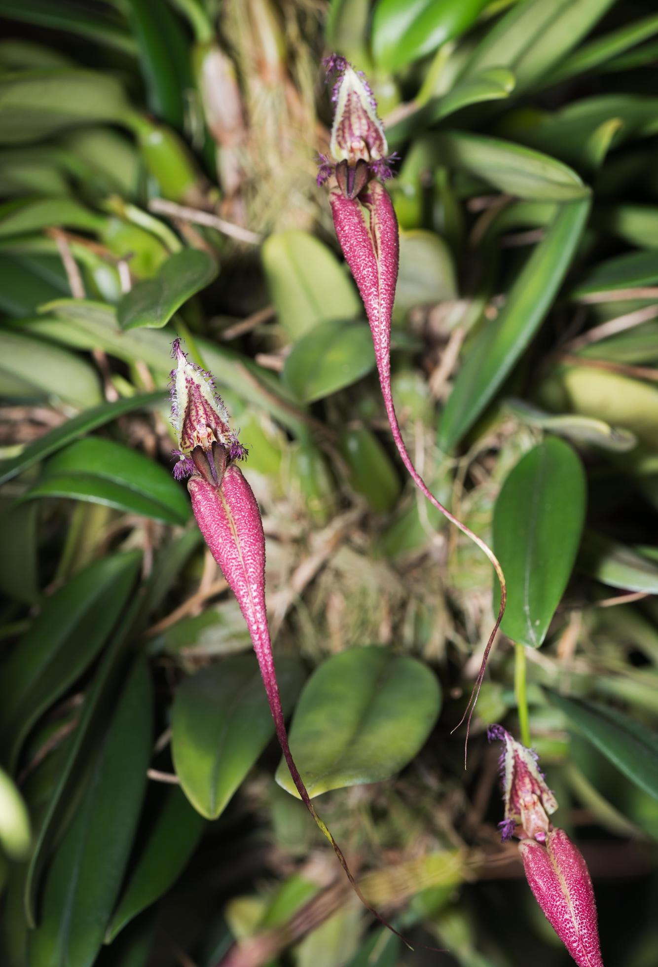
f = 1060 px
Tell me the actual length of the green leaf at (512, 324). 7.3 centimetres
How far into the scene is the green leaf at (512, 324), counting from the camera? 26.9 centimetres
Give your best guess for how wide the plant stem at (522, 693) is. 0.2 centimetres
